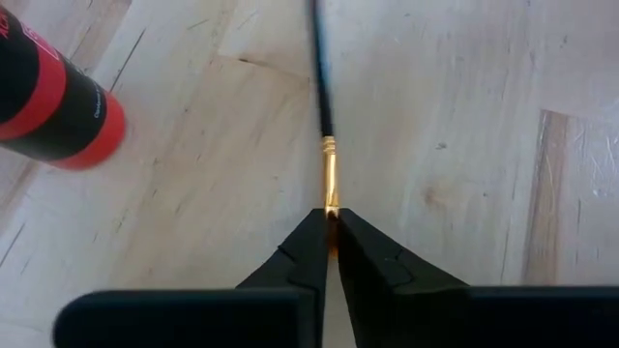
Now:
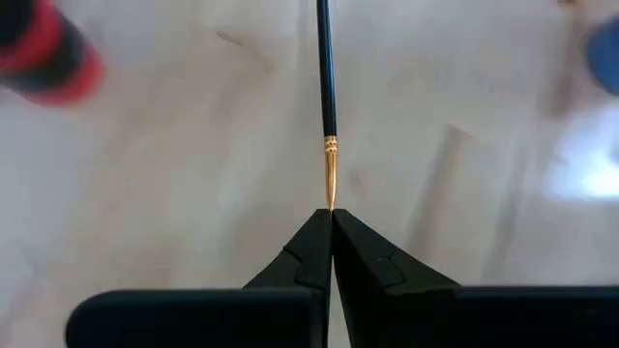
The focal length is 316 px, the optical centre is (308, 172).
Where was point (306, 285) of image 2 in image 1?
on the gripper
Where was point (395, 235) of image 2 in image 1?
[516, 248]
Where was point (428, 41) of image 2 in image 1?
out of view
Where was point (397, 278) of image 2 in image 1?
on the gripper
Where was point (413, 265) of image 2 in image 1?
on the gripper
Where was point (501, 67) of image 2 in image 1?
out of view
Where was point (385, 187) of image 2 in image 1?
[488, 181]
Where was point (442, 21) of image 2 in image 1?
out of view
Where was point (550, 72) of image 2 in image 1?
out of view
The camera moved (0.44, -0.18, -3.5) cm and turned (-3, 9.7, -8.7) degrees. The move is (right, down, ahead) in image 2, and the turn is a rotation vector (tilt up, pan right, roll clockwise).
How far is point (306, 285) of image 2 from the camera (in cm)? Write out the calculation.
Same point in image 1: it moves with the camera, so can't triangulate
Estimated depth ~ 5.9 cm
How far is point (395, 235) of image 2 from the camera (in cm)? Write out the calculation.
Same point in image 1: (516, 248)
Lens distortion: small
With the camera's turn undone = (516, 248) rotated by (3, -9.7, 8.7) degrees = (434, 249)
Disparity in x = 434 - 395 = 39 px
Pixels from centre = 434 - 308 = 126 px
Depth = (focal length * move right - pixels from centre * move ahead) / disparity = (316 * 0.44 - 126 * (-3.5)) / 39 = (139.04 - (-441)) / 39 = 580.04 / 39 = 14.9 cm
